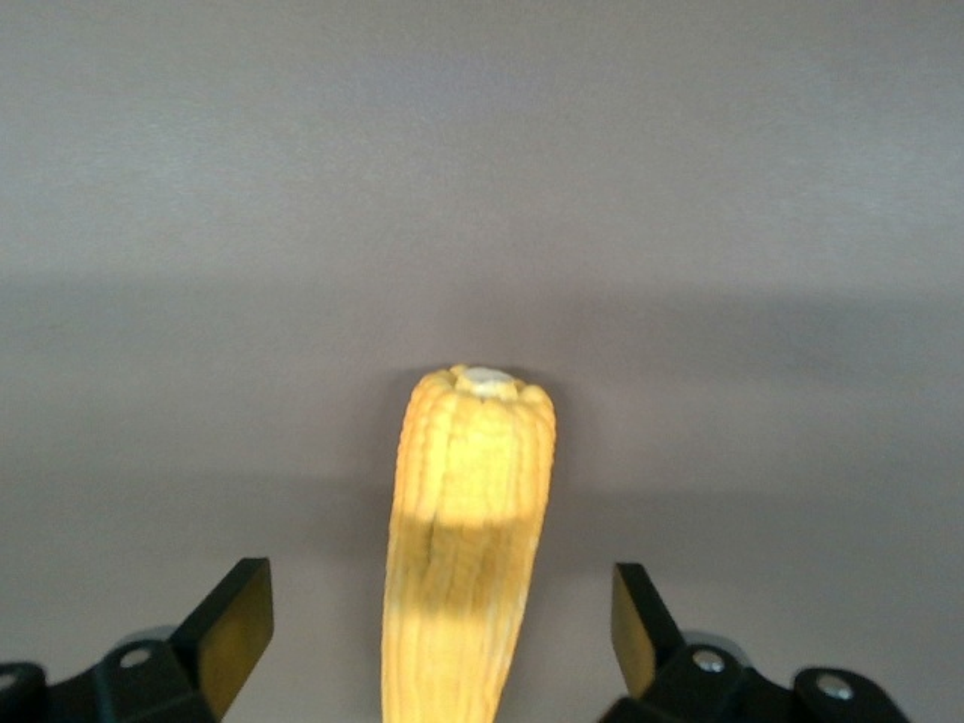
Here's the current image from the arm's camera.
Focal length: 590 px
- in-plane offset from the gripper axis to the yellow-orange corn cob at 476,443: 8 mm to the right, then 34 mm up.
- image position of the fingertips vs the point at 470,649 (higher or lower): Higher.
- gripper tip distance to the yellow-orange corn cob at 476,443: 39 mm.
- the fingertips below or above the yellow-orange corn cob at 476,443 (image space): Below.
